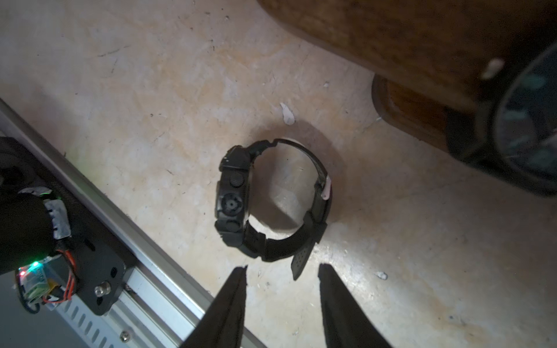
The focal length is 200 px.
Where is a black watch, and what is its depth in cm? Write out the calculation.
Pixel: (240, 236)
Endpoints: (221, 173), (326, 227)
Size in the image = sqrt((326 - 221)^2 + (227 - 173)^2) = 118 px
Actual size: about 7.0 cm
Depth = focal length * actual size / size in the image = 200 * 7.0 / 118 = 11.9 cm
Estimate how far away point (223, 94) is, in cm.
15.4
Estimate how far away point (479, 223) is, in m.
0.12
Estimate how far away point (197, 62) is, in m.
0.16
